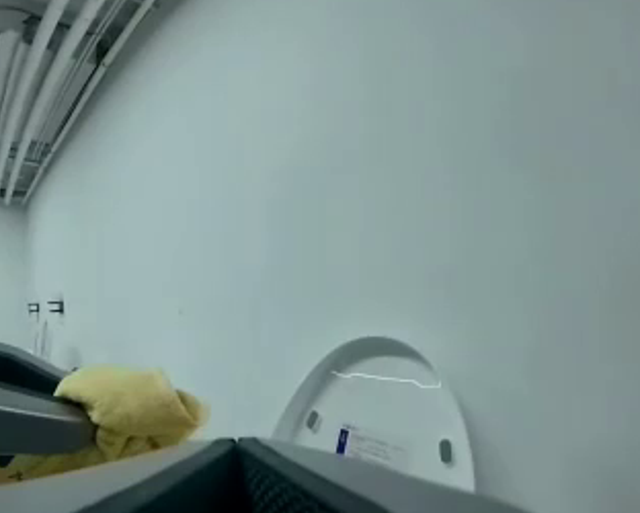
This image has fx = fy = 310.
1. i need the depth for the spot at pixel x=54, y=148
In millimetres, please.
The spot at pixel x=54, y=148 sits about 1971 mm away.
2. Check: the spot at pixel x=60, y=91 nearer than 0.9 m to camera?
nope
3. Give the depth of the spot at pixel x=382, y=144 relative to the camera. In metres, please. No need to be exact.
Close to 0.64 m.
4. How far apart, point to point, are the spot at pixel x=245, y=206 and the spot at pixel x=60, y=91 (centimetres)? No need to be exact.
Approximately 196 cm.
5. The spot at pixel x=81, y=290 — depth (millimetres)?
It's roughly 1464 mm from the lens.
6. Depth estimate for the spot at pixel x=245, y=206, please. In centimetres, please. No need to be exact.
Roughly 82 cm.
